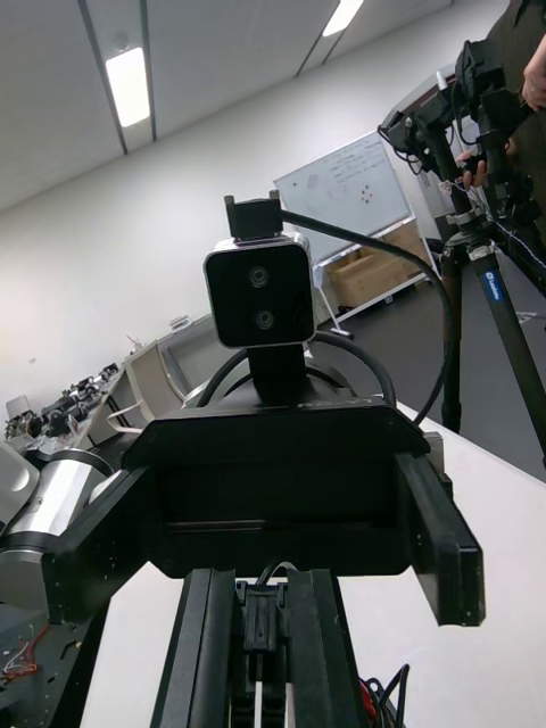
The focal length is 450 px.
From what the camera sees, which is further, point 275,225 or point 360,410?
point 275,225

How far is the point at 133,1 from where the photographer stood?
8.994 ft

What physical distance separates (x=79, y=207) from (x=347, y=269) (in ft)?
9.207

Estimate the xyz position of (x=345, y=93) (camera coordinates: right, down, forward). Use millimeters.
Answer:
(832, -2878, 4695)

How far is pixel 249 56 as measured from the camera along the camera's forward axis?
3885 millimetres

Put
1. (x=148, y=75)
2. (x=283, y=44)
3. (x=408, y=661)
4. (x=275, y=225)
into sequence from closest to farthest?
(x=275, y=225) < (x=408, y=661) < (x=148, y=75) < (x=283, y=44)

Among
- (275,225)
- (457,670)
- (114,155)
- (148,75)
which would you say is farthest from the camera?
(114,155)

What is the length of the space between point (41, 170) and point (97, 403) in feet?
7.866

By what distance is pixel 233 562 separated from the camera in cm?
17.2

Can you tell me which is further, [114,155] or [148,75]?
[114,155]

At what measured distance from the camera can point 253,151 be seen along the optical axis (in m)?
4.680

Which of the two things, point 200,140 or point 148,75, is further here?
point 200,140

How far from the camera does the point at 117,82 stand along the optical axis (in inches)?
132.92

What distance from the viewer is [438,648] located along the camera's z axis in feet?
1.547

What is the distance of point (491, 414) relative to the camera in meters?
2.170

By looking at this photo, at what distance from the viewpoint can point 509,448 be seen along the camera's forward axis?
74.35 inches

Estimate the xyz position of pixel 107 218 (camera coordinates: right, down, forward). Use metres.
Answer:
(-1.638, -1.508, 4.583)

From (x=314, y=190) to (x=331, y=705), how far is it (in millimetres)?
4385

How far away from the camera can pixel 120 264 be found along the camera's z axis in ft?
15.273

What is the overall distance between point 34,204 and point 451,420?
471.5cm

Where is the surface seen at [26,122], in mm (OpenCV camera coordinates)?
(-1817, -1843, 3348)

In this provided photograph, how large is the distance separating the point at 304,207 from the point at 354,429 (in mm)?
4243

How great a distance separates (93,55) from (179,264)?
202.6 cm
